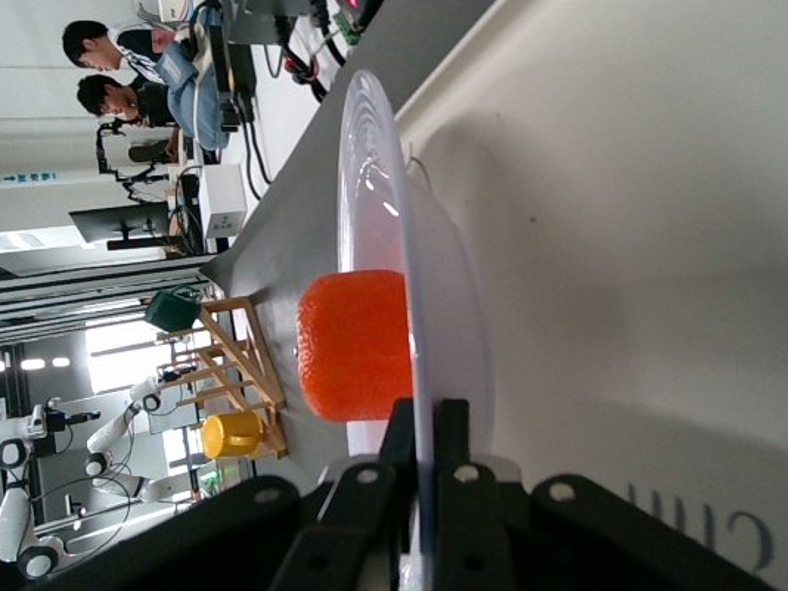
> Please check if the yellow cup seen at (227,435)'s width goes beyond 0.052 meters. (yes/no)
yes
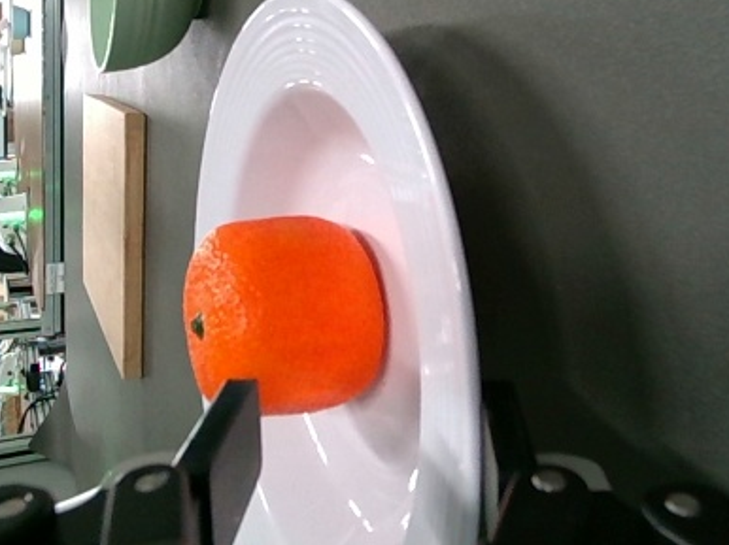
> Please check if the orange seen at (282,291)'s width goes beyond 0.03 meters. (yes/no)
yes
